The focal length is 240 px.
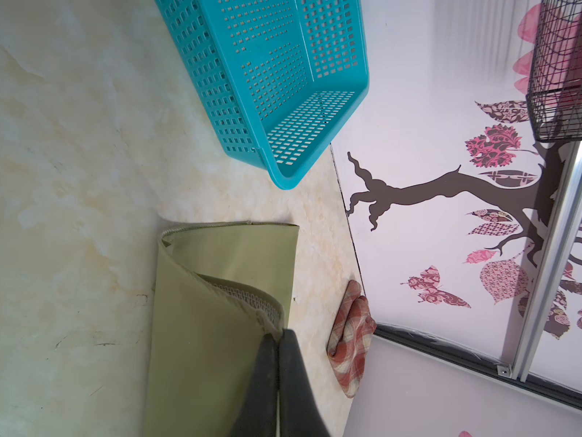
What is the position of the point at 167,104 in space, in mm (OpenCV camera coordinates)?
(-135, -116, 252)

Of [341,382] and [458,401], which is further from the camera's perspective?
[458,401]

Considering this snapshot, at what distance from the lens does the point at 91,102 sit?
19.6 centimetres

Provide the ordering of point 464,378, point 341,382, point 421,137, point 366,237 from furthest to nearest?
point 464,378 → point 366,237 → point 341,382 → point 421,137

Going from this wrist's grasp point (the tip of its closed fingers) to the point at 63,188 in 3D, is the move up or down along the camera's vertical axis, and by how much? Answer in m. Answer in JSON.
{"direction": "up", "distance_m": 0.070}

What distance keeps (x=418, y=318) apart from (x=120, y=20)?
1081 mm

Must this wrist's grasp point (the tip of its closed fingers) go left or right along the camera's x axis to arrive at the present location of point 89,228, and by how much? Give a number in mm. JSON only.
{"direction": "left", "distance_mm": 171}

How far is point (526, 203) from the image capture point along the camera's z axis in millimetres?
541

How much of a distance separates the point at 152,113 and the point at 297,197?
0.29 meters

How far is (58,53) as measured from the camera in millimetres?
177

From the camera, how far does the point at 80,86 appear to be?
7.45 inches

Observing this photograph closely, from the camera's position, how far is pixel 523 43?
395mm

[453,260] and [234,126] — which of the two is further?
[453,260]

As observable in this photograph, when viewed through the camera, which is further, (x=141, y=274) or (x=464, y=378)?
(x=464, y=378)

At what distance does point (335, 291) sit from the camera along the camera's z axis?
0.65 meters

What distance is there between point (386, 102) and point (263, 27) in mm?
293

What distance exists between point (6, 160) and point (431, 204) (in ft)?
2.37

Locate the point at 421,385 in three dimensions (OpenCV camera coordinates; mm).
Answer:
(450, 542, 903)

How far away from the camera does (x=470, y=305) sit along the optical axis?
2.591 ft

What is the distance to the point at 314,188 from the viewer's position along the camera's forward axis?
529mm

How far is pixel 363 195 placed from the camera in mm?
691

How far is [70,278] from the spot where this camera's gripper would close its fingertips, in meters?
0.20

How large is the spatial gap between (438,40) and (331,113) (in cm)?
23.0

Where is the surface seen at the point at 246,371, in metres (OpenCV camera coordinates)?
(-0.020, 0.062, 0.107)

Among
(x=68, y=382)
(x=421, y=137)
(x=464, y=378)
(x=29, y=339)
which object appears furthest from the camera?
(x=464, y=378)

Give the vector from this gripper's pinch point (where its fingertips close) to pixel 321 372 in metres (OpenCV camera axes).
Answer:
(0.078, 0.299, 0.508)

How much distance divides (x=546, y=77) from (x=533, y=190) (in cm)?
20.7
